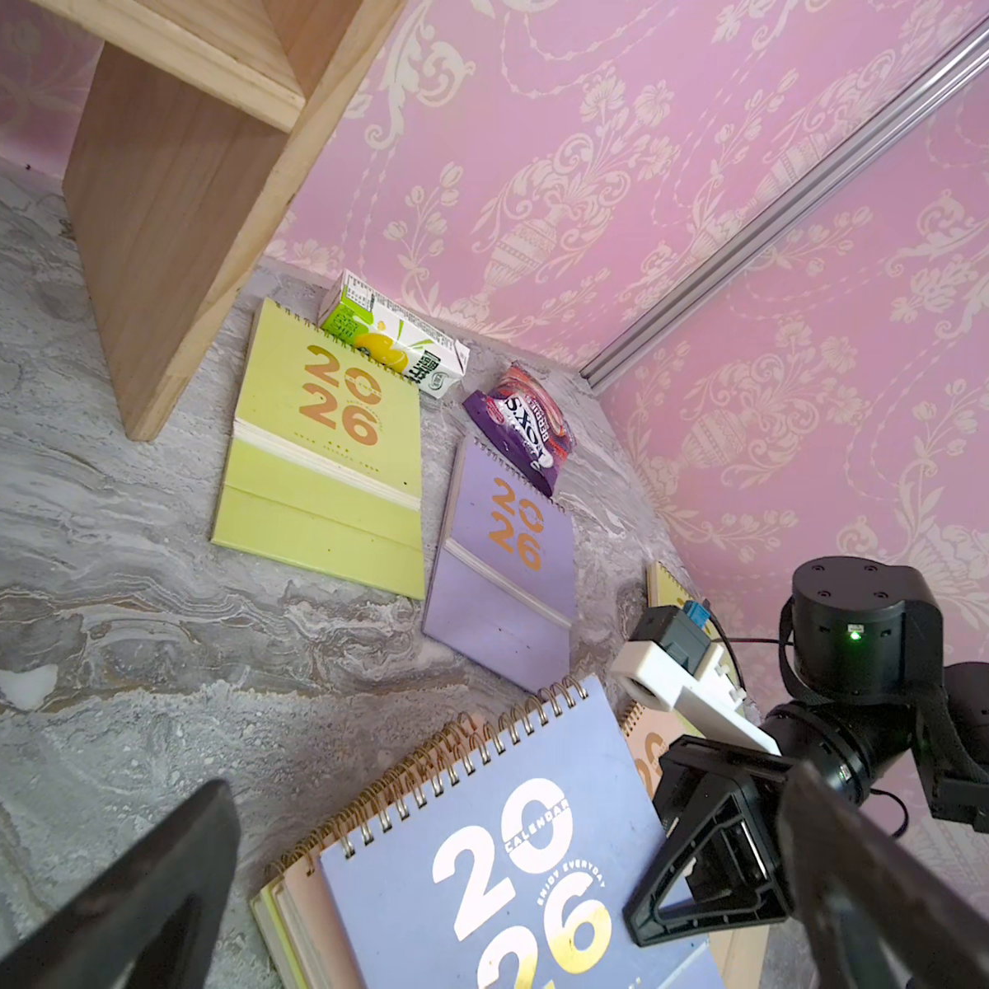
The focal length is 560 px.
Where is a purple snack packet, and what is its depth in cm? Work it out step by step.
Position in the image: (516, 414)
Edges: (492, 388), (561, 464)
Span in the image = √((561 - 492)² + (464 - 388)²) = 103 px
Real span ≈ 11.3 cm
Depth = focal length × real span / span in the image = 560 × 11.3 / 103 = 61.4 cm
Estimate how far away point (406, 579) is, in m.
0.410
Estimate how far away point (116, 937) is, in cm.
6.6
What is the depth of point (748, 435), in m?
0.830
